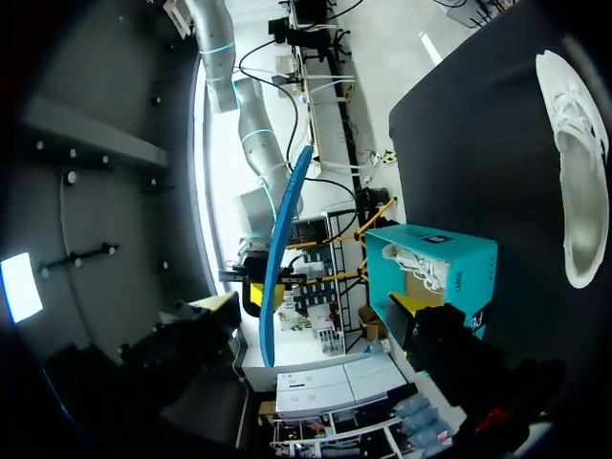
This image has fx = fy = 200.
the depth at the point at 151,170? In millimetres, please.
2262 mm
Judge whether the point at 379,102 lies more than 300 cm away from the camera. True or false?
false
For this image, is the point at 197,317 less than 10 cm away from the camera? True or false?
true
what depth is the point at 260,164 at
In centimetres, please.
47.6 cm
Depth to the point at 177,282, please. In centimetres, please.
280.4 cm
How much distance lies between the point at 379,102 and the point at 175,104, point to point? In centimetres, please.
319.4 cm
